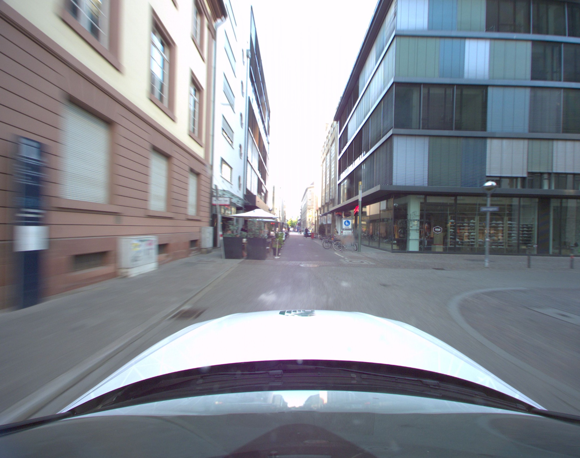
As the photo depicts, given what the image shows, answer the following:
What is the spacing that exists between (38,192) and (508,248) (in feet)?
69.2

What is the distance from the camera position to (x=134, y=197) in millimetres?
6530

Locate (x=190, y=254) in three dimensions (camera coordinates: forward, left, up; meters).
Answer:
(10.25, 4.90, -1.25)

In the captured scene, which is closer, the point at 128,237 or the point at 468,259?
the point at 128,237

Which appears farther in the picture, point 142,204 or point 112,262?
point 142,204

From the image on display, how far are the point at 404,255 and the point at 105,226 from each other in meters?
13.6

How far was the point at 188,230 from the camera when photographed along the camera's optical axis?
9.98 m

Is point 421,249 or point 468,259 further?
point 421,249

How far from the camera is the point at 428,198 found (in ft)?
46.9

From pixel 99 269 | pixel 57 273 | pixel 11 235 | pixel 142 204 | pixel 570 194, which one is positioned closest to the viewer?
pixel 11 235

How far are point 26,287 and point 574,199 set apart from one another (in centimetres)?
2566

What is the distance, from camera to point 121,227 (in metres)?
6.02

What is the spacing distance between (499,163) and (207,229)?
59.9 feet

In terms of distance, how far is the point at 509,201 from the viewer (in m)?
14.3

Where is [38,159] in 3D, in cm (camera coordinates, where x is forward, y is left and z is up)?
(380, 447, 118)

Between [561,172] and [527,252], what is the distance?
17.7 ft

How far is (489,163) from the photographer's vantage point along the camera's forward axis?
13.8m

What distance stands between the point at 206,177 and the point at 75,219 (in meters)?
7.60

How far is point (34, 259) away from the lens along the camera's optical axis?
3.78 m

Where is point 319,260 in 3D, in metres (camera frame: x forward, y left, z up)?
(10.40, -1.21, -1.55)

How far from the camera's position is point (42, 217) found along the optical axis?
387cm

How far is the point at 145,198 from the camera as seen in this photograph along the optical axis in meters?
7.00

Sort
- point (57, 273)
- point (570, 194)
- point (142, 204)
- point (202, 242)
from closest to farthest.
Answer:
point (57, 273)
point (142, 204)
point (202, 242)
point (570, 194)
